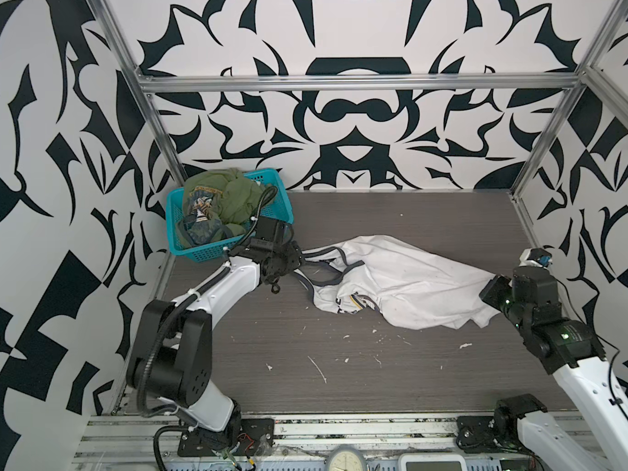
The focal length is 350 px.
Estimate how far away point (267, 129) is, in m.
1.09
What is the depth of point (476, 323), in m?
0.87
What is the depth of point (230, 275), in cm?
58.3
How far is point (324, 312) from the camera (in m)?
0.94
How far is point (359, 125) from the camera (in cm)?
108.4
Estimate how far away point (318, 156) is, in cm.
117.3
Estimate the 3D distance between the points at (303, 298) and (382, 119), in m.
0.59
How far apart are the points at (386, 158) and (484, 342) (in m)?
0.64
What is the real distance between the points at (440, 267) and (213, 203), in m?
0.71
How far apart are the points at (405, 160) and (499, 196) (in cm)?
38.5
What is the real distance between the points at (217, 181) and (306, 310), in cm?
50.6
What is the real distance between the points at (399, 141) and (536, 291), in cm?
69.4
